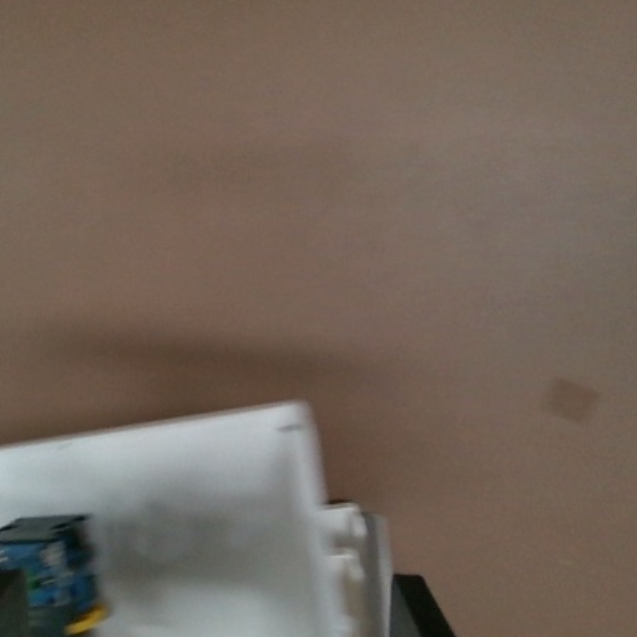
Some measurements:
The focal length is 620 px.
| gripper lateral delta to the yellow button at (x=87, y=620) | 5.4 cm left |
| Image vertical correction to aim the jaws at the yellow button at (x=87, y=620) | Down |
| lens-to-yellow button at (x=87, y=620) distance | 23.9 cm |
